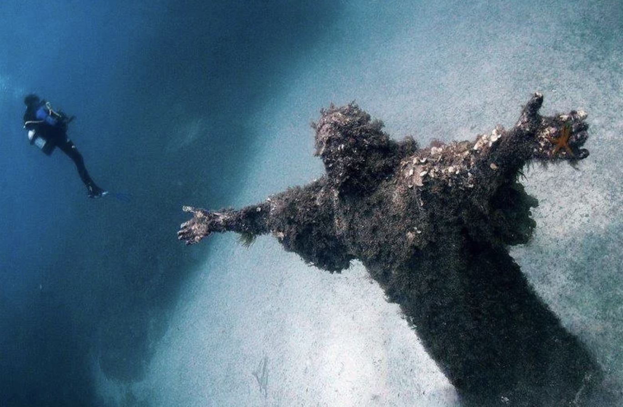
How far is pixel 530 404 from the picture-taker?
14.5 ft

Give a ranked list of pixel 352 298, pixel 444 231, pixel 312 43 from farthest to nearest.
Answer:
pixel 312 43 → pixel 352 298 → pixel 444 231

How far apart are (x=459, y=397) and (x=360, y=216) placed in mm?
3085

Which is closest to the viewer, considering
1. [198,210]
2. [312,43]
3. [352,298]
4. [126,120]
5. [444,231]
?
[444,231]

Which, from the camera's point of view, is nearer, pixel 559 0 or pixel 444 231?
pixel 444 231

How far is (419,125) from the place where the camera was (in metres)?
9.73

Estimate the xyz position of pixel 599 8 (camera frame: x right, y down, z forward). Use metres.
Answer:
(6.29, -4.26, 8.40)

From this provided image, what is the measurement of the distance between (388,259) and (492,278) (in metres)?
1.19

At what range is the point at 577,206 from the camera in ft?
20.5

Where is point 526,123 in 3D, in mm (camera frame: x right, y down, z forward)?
(1857, -692, 3314)

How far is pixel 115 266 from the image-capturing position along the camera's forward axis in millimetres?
16953

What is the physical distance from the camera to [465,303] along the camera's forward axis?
4180mm

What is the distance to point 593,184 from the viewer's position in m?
6.28

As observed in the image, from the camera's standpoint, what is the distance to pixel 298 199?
532 cm

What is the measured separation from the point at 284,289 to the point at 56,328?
15.0 metres

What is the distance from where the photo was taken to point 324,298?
30.0ft

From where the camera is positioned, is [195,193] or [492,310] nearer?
[492,310]

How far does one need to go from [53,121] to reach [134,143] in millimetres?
7040

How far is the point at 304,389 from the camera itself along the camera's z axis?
8453 millimetres

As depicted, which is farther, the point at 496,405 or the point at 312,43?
the point at 312,43

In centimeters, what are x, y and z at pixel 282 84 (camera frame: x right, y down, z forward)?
(-119, -479, 1553)

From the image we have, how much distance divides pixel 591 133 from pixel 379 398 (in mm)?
5993

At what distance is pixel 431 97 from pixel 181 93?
13279 mm
